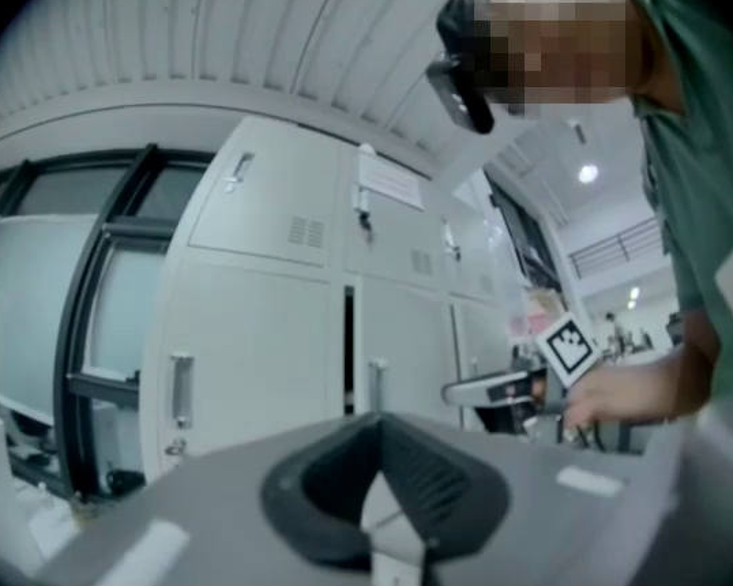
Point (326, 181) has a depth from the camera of 46.7 cm.
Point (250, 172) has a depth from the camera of 38.7 cm.
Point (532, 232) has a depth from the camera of 405.0 cm.
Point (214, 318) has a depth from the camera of 27.4 cm.
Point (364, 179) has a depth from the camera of 52.8 cm.
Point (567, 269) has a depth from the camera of 381.7 cm.
